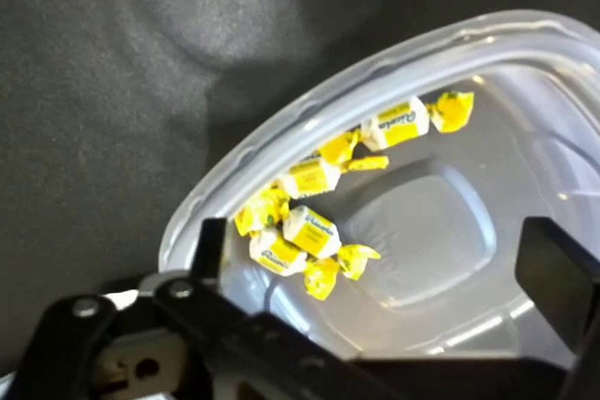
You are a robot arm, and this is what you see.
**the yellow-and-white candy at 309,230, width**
1.6 centimeters

